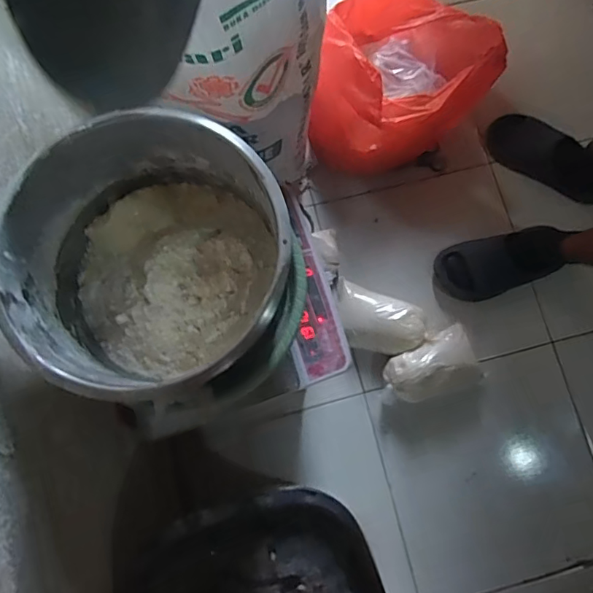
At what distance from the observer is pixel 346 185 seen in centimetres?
106.1

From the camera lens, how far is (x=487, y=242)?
1001mm

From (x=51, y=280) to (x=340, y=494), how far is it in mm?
696

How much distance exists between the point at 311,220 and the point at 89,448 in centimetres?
57.9

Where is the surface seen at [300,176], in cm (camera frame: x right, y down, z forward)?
(1.0, -25.3, 105.5)

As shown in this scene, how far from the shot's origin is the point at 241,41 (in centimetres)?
55.5

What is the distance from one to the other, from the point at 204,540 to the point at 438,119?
2.652 ft

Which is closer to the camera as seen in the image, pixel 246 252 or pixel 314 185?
pixel 246 252

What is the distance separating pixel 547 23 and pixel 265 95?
2.909 ft

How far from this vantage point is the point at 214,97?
65.8cm

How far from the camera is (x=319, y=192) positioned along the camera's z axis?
1057mm

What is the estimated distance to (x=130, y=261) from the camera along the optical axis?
2.011 ft

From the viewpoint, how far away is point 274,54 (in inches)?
24.85

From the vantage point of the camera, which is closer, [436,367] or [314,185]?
[436,367]

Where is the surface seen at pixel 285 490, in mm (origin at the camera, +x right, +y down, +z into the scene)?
(-12, 227, 635)

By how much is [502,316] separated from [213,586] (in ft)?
2.39

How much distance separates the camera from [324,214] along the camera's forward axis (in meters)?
1.05

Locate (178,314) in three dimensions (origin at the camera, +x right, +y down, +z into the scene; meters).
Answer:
(-0.133, 0.018, 0.594)

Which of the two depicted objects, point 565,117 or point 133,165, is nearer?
point 133,165

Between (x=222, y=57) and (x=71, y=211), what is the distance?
241 millimetres

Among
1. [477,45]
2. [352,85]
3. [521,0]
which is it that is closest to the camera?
[352,85]

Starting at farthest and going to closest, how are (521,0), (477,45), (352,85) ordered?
1. (521,0)
2. (477,45)
3. (352,85)

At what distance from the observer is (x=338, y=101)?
92.2 centimetres
